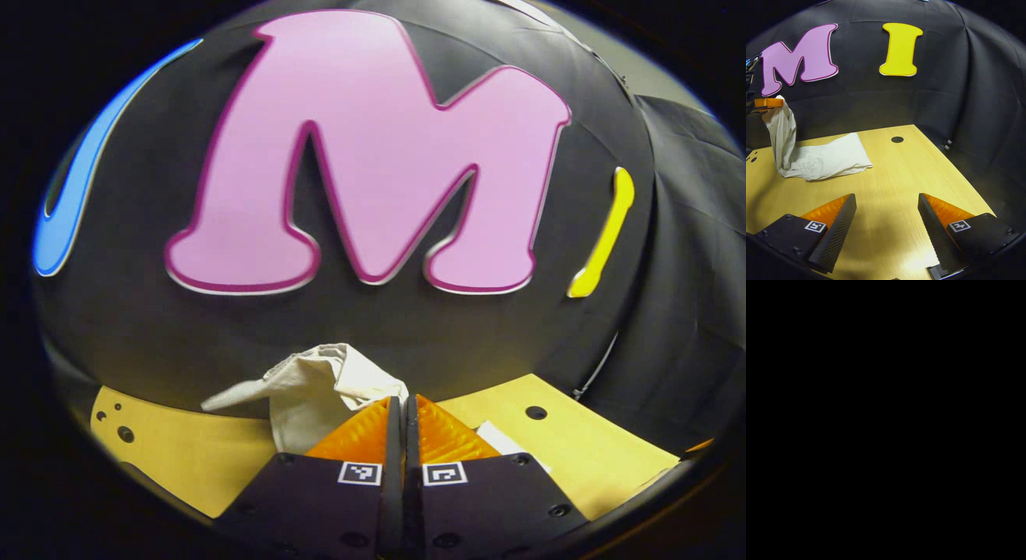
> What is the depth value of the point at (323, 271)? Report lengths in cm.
19.6 centimetres.
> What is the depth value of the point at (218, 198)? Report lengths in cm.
14.1 centimetres.
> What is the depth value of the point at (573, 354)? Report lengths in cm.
49.0 centimetres.
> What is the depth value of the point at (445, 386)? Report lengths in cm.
37.0 centimetres.
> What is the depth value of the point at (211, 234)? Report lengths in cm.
15.3 centimetres.
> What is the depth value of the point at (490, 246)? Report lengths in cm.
22.4 centimetres.
